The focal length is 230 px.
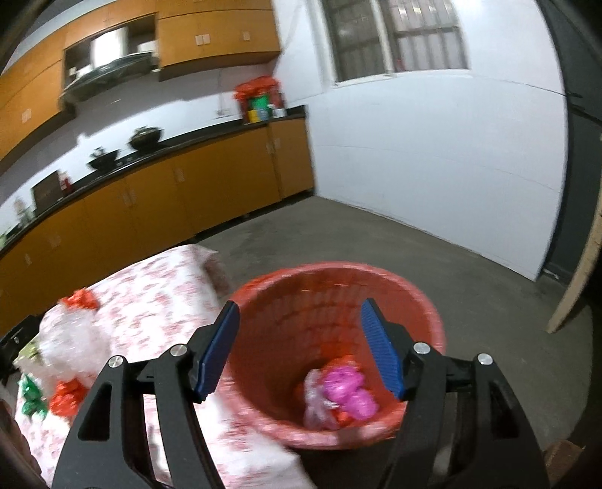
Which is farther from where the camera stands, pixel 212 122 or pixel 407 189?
pixel 212 122

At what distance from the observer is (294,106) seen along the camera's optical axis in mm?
1886

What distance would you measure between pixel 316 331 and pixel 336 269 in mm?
134

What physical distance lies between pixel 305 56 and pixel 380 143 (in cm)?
102.7

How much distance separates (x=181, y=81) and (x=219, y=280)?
2.07 m

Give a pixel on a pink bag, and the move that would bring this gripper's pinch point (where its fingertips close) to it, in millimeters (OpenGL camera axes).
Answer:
[352,392], offset (89, -217, -204)

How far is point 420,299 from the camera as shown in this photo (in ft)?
0.90

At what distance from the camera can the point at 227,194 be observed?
1.73m

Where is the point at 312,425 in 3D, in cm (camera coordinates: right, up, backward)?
(1.9, -28.8, -28.6)

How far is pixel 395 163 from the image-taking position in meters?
1.32

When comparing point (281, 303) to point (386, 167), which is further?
point (386, 167)

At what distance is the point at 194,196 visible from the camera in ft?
5.20

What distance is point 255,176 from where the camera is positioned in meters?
1.80

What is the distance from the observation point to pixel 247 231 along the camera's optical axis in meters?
1.76

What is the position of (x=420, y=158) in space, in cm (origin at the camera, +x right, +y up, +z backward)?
(69.8, 49.6, -115.0)

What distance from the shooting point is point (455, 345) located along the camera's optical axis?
645 millimetres

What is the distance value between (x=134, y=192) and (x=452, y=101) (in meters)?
2.03

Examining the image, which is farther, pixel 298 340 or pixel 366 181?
pixel 366 181

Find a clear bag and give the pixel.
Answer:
(315, 398)
